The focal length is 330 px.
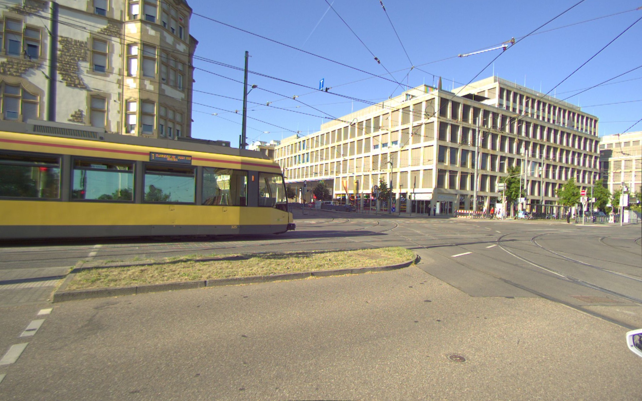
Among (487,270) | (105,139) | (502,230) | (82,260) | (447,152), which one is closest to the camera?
(82,260)

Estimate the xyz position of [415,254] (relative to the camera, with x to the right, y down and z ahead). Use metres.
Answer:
(2.55, 1.36, 9.13)

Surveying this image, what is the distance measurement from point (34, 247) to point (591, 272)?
13.9 meters

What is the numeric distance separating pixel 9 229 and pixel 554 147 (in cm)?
8757

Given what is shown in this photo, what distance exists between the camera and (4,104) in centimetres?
1943

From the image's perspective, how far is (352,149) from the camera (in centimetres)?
7218

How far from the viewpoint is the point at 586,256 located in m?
10.4

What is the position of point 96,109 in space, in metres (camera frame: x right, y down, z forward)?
(-14.93, -5.92, 21.67)

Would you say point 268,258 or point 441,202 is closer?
point 268,258

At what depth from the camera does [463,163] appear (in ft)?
187

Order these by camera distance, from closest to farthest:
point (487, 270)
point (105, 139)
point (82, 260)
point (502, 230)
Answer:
point (82, 260) < point (487, 270) < point (105, 139) < point (502, 230)

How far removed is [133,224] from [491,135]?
64338 mm

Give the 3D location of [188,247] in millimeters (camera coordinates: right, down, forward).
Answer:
(-3952, 1243, 9646)

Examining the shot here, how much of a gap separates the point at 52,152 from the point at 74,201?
1389 mm

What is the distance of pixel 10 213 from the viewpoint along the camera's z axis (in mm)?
8738

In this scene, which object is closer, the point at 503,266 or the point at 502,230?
the point at 503,266

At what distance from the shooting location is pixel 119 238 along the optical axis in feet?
34.9

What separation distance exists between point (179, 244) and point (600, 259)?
12753 millimetres

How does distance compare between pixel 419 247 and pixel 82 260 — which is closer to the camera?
pixel 82 260

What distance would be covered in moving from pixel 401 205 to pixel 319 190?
1907cm

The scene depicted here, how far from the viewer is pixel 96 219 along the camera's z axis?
31.8 ft

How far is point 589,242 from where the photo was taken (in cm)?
1482

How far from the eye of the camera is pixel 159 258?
23.3 feet
